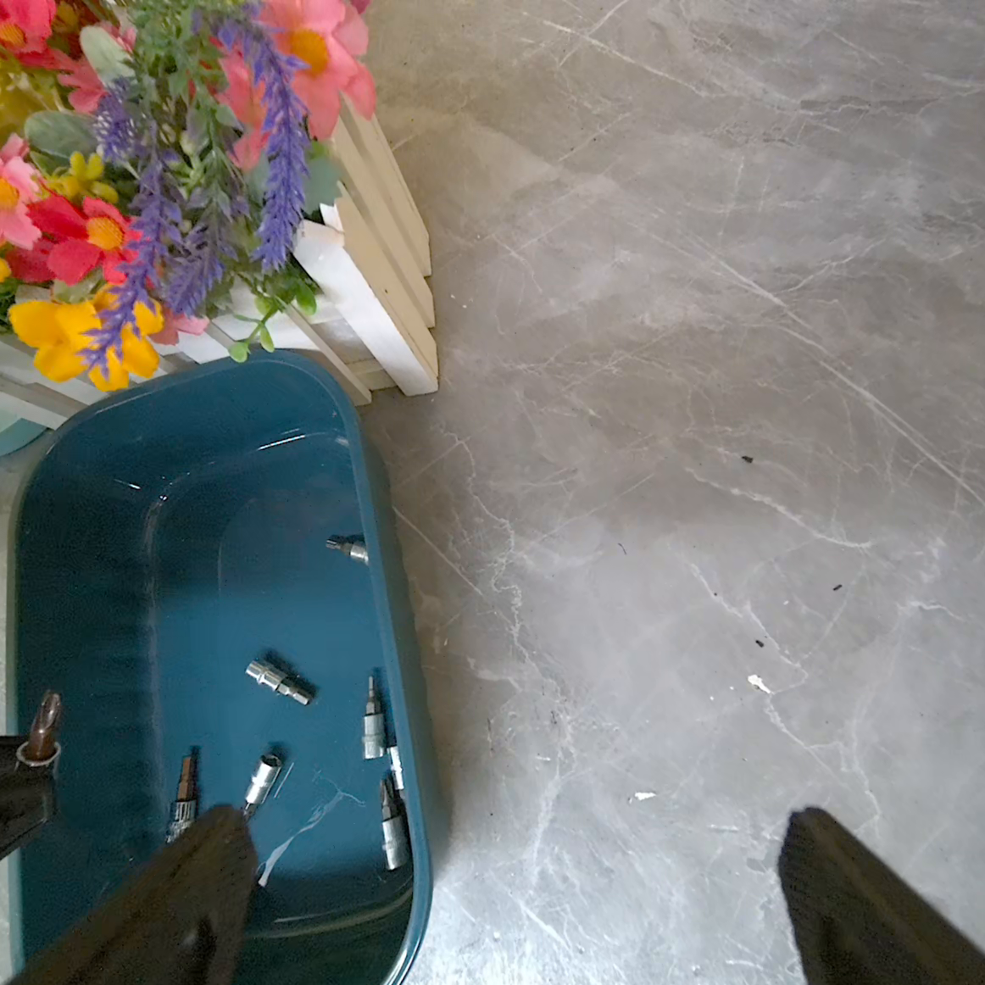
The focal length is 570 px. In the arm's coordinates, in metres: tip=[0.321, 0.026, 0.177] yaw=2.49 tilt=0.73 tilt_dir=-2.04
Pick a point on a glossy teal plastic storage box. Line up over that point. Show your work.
Glossy teal plastic storage box: at (191, 489)
Where the gripper would land: (572, 732)
Gap right in the image ≈ -0.204 m
Gap up in the image ≈ 0.112 m
Image right, in the arm's axes = (cos(yaw), sin(yaw)) = (cos(2.49), sin(2.49)) = (-0.795, 0.606)
Image up, in the arm's axes = (-sin(yaw), cos(yaw)) = (-0.606, -0.795)
Move = gap right × image right + gap up × image up = -0.204 × (-0.795, 0.606) + 0.112 × (-0.606, -0.795) = (0.094, -0.213) m
Goal = tip + move = (0.321, 0.026) + (0.094, -0.213) = (0.415, -0.187) m
Distance to move = √(0.094² + (-0.213)²) = 0.233 m
Lined up before the move (within 0.02 m)? 0.233 ≥ 0.02, so no
